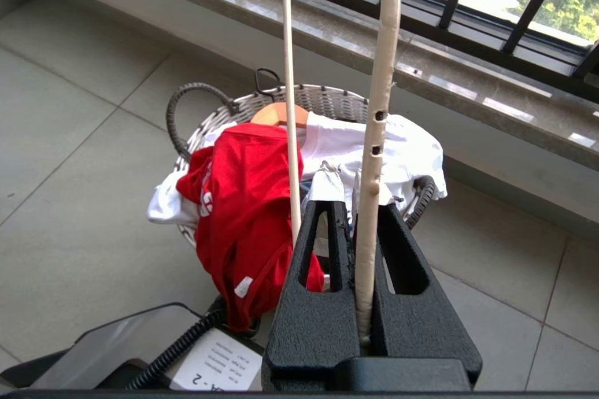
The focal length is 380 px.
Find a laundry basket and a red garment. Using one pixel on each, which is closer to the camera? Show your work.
Laundry basket: pixel (338, 104), depth ≈ 65.8 cm
Red garment: pixel (233, 183), depth ≈ 47.3 cm
Depths: 47.3 < 65.8
Closer to the camera: red garment
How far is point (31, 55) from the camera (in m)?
1.144
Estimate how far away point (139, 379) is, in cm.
51.5
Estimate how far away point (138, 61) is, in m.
1.123
